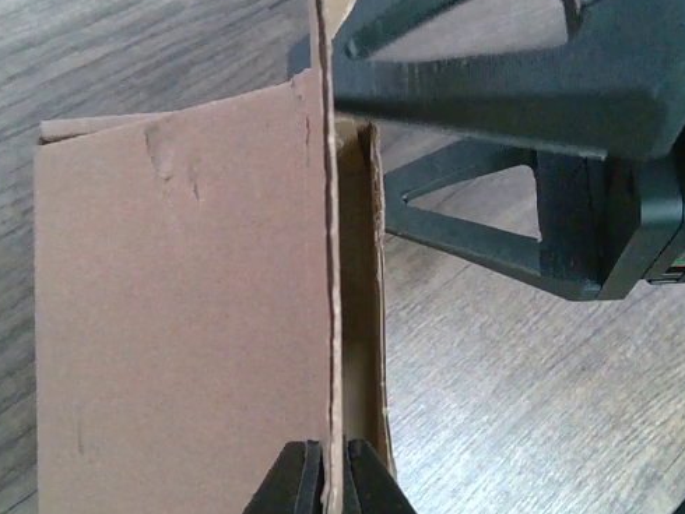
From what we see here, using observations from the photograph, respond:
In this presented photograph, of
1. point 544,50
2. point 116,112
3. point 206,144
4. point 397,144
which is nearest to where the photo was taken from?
point 544,50

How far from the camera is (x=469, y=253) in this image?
0.591ft

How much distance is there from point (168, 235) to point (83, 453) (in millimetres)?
70

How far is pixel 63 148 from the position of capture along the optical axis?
0.163 metres

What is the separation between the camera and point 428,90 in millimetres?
109

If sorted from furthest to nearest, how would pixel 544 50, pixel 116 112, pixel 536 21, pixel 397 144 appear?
1. pixel 536 21
2. pixel 397 144
3. pixel 116 112
4. pixel 544 50

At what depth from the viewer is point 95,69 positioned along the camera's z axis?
23.5 cm

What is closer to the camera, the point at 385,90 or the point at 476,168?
the point at 385,90

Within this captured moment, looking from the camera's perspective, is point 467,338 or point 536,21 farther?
point 536,21

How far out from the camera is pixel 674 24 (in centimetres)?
8.5

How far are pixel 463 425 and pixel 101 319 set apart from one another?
15.7cm

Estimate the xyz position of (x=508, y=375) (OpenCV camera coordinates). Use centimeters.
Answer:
(7.4, 5.3, 24.7)

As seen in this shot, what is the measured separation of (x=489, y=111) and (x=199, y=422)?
101 millimetres

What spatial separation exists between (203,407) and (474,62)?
0.336 feet

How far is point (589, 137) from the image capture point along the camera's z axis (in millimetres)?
98

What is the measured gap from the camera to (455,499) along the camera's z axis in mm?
229

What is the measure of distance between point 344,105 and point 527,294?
17.1 centimetres

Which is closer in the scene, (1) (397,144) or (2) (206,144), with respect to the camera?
(2) (206,144)

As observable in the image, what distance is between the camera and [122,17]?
0.244 meters

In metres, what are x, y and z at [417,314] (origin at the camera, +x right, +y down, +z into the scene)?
(0.033, 0.026, 0.244)

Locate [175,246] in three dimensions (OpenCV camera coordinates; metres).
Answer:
(-0.044, -0.003, 0.142)

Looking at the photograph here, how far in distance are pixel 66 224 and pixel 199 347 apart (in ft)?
0.197

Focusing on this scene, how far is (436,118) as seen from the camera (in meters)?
0.111
